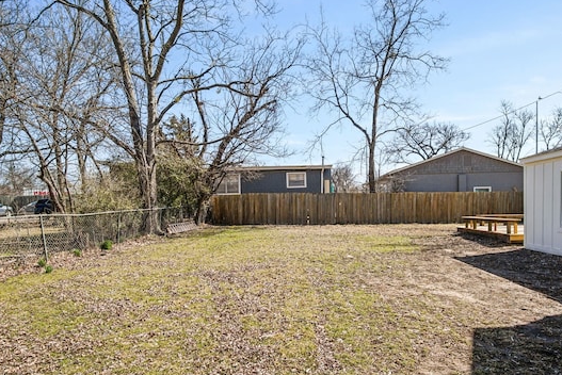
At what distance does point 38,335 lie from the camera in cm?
365

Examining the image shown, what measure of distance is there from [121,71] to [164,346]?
36.8 ft

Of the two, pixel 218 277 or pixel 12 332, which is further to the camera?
pixel 218 277

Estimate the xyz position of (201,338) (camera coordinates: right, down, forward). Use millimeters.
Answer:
(-753, 1440, 3386)

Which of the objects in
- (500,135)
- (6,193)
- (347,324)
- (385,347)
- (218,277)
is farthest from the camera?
(500,135)

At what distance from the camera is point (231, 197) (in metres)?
17.0

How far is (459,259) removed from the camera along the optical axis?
712 centimetres

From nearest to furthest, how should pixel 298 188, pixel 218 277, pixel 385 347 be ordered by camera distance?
pixel 385 347 < pixel 218 277 < pixel 298 188

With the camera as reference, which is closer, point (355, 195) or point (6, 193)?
point (6, 193)

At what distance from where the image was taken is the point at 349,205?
1644cm

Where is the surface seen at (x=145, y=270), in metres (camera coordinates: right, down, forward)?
(-2.51, 1.55, 6.76)

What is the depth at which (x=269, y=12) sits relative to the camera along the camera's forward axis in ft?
39.9

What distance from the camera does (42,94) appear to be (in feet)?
22.8

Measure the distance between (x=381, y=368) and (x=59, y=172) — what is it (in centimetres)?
1033

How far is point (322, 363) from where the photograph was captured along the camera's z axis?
277cm

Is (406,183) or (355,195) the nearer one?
(355,195)

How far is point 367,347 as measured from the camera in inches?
119

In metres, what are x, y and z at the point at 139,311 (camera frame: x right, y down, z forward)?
(-1.67, 1.48, 4.28)

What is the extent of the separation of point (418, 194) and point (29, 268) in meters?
14.6

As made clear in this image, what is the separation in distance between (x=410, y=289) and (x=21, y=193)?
9.94 metres

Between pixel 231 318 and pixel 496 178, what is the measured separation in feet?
72.0

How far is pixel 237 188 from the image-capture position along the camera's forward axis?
21.3 meters

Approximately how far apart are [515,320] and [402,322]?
1.22 metres
